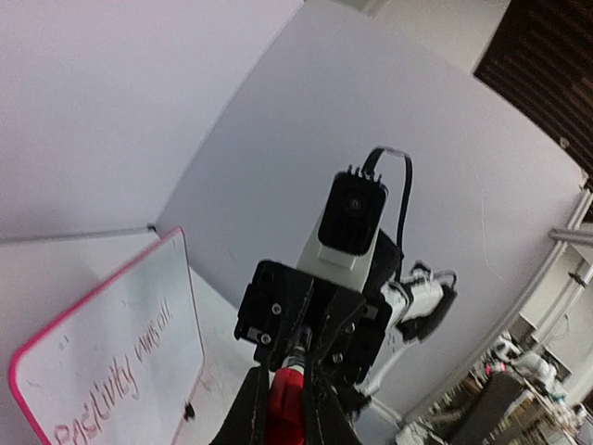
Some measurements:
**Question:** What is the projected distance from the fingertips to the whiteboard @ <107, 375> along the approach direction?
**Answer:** 9.7 centimetres

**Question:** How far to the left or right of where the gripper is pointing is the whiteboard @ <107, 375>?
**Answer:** 18.2 centimetres to the left

